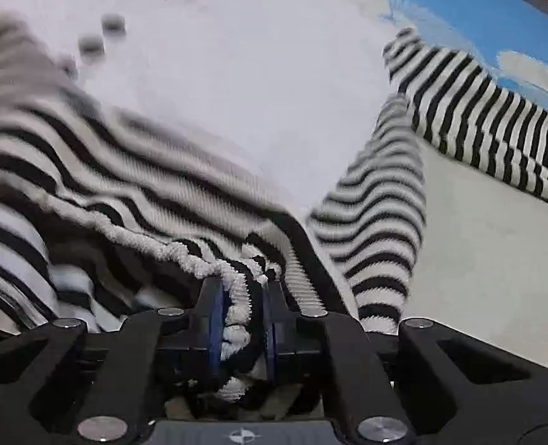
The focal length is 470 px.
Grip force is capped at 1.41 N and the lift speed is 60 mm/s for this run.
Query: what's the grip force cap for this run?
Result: The grip force cap is 1.41 N.
Query: By how much does the camera's distance to the spot at pixel [403, 79] exceed its distance to the spot at pixel [77, 44]? Spell it out.
Result: Eight centimetres
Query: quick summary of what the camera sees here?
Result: A black gripper is at a bunched-up piece of striped fabric lying on a pale surface, with a patch of blue in the top right corner.
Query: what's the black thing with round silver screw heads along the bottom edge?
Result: It's the robot's or hand-held tool's gripper.
Query: Camera-to-spot at pixel [409, 80] range? Spell it out.
Result: Forty-three centimetres
Query: What distance separates the spot at pixel [274, 117] from the camera? Spell it out.
Result: Thirty-five centimetres
Query: the depth at the pale cover at [533, 325]? Spell it out.
Result: Twenty-nine centimetres
